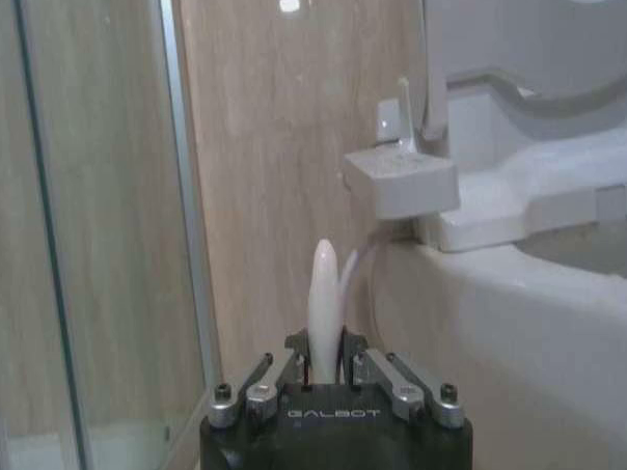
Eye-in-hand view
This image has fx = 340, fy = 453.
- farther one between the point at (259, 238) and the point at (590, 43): the point at (259, 238)
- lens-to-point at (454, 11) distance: 0.358 metres
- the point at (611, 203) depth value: 0.353 metres
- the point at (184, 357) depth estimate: 0.712 metres
